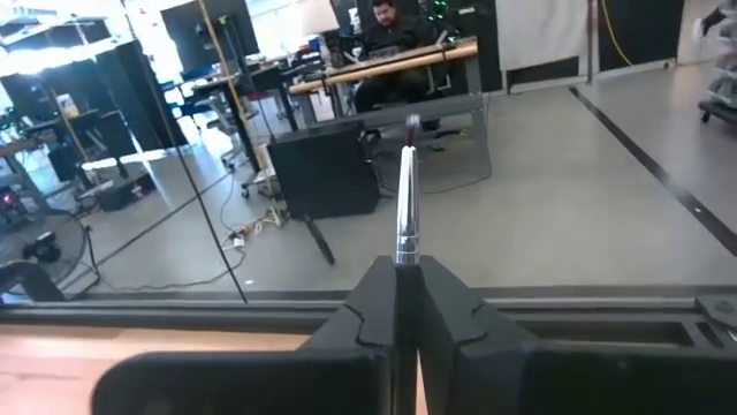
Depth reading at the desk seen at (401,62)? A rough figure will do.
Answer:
2.3 meters
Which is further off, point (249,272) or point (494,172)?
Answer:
point (494,172)
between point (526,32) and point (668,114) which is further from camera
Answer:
point (526,32)
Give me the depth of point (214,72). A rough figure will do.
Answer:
2.9 meters
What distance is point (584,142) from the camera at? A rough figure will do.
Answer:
2.7 meters
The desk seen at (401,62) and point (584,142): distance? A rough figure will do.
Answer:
1.5 meters
